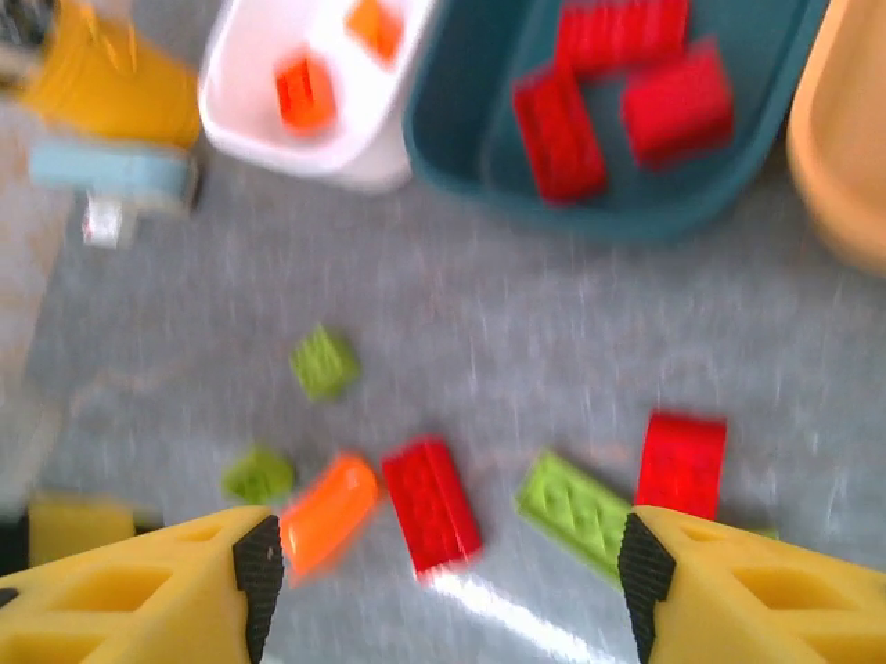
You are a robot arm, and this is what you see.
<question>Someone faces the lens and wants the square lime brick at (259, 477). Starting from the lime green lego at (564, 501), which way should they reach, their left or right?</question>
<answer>right</answer>
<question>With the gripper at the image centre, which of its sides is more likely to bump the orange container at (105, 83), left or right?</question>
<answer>left</answer>
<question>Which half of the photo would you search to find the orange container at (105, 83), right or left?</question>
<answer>left</answer>
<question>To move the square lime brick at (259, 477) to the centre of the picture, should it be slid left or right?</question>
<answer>right</answer>
